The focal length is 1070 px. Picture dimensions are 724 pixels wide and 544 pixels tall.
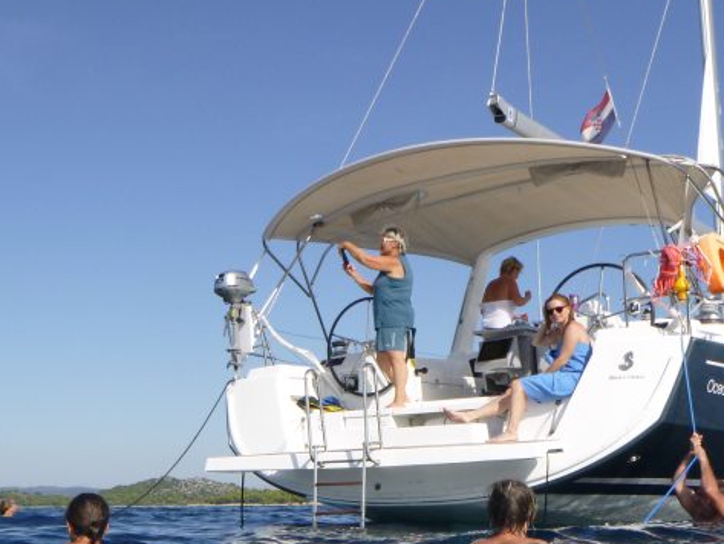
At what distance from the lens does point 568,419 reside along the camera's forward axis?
325 inches

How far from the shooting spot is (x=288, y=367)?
9590mm

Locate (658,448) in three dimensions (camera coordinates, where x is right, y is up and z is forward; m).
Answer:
(2.23, -1.35, 8.46)

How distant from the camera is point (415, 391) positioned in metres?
9.91

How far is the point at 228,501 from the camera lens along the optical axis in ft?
88.3

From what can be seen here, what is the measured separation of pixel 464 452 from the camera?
829 cm

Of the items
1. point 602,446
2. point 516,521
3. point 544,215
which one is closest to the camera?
point 516,521

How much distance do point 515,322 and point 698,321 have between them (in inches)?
72.0

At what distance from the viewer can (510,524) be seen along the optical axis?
6528 millimetres

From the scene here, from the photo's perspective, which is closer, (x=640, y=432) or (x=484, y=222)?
(x=640, y=432)

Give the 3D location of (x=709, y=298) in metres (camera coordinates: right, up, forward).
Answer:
(2.79, -0.24, 9.26)

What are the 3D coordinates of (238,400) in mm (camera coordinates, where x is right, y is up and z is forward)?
(-1125, -1170, 9653)

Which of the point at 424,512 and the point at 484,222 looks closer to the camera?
the point at 424,512

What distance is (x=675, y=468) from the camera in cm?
878

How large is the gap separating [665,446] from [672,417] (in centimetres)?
30

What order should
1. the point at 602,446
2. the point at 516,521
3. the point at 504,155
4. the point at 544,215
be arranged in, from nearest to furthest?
the point at 516,521 → the point at 602,446 → the point at 504,155 → the point at 544,215

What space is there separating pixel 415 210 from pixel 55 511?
11320 millimetres

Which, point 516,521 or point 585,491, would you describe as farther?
point 585,491

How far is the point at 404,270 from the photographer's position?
9.47m

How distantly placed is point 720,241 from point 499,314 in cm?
198

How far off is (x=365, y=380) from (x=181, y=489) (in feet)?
67.4

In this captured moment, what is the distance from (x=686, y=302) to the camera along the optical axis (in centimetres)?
853

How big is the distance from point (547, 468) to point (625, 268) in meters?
2.30
